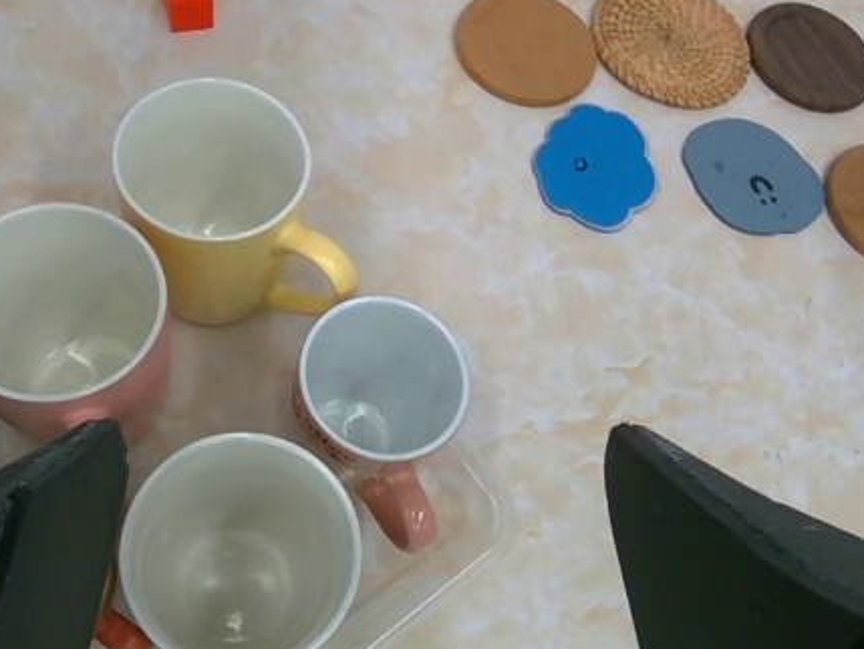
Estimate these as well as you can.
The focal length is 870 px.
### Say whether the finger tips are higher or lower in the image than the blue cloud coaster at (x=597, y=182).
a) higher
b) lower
b)

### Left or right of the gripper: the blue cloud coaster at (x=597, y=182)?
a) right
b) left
a)

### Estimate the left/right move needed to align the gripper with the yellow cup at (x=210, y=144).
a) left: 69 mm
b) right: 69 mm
a)

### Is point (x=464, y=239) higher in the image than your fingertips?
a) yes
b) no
a)

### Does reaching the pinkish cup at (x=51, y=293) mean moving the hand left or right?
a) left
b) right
a)

